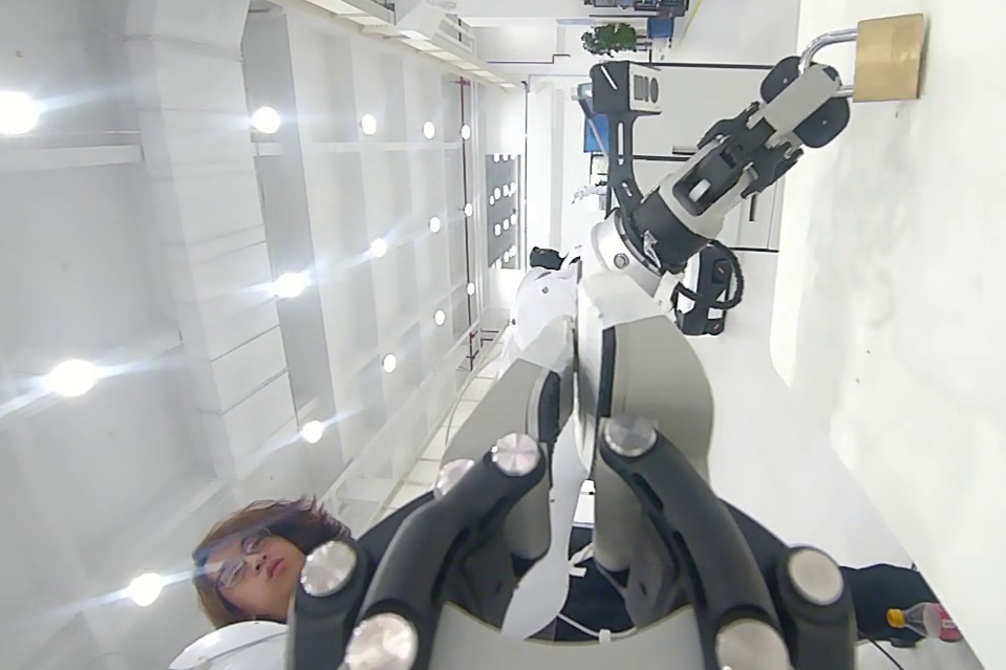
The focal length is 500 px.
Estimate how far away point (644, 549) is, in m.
0.09
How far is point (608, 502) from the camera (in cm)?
9.2
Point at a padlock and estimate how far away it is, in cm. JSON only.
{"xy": [891, 59], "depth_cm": 27.0}
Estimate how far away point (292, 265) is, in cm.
421.6
